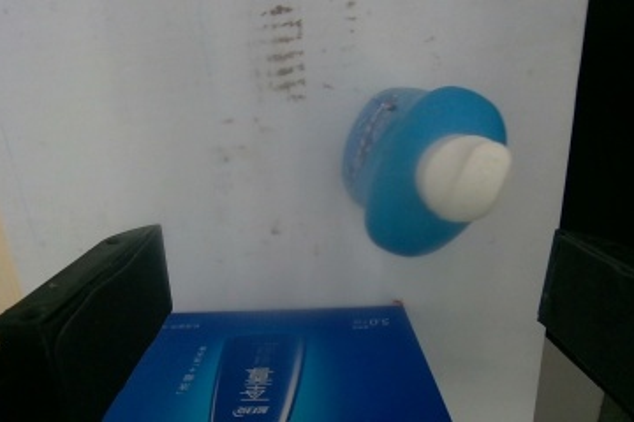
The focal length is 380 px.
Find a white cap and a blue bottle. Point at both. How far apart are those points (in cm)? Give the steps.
White cap: pixel (465, 162), depth ~ 13.3 cm
Blue bottle: pixel (427, 162), depth ~ 14.4 cm
Difference in the image plane ~ 1.0 cm
Depth difference = 14.4 - 13.3 = 1.1 cm
Distance = sqrt(difference in the image plane**2 + depth difference**2) = sqrt(1.0**2 + 1.1**2) = 1.5 cm
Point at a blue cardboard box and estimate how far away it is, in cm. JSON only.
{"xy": [317, 364], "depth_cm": 28.3}
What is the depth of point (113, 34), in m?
0.298
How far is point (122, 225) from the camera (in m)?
0.342
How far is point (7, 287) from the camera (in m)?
0.359
